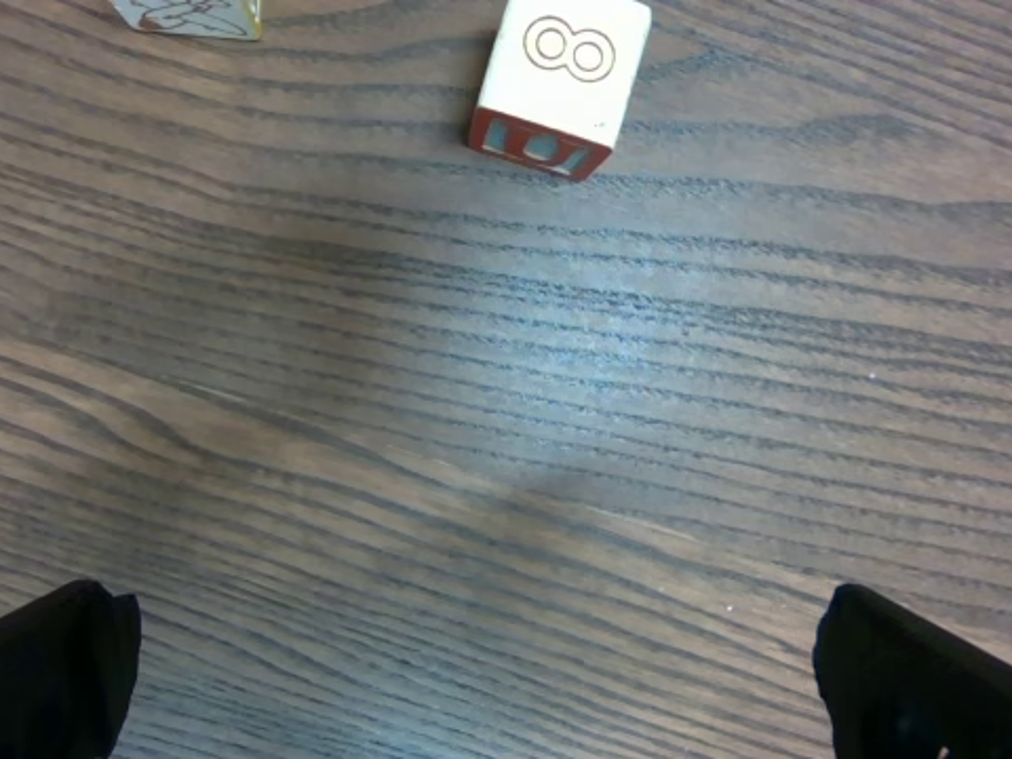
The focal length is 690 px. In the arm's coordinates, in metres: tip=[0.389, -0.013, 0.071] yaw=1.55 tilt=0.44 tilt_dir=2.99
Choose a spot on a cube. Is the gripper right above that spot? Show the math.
Cube: at (568, 49)
Where the gripper would land: (428, 511)
Error right in the image ≈ 0.027 m
Error up in the image ≈ 0.102 m
Image right, in the arm's axes = (cos(yaw), sin(yaw)) = (cos(1.55), sin(1.55)) = (0.021, 1.000)
Image up, in the arm's axes = (-sin(yaw), cos(yaw)) = (-1.000, 0.021)
Move = error right × image right + error up × image up = 0.027 × (0.021, 1.000) + 0.102 × (-1.000, 0.021) = (-0.101, 0.029) m
Target = tip + move = (0.389, -0.013) + (-0.101, 0.029) = (0.288, 0.016) m
Distance to move = √((-0.101)² + 0.029²) = 0.105 m
Lined up (within 0.02 m)? 0.105 ≥ 0.02, so no
